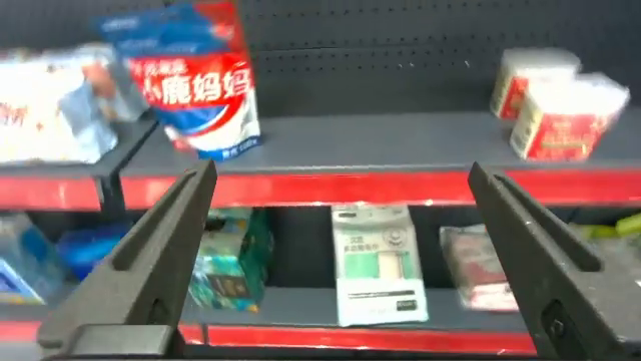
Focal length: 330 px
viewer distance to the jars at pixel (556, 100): 344 millimetres
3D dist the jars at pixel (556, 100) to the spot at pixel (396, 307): 453 millimetres
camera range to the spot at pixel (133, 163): 436 millimetres
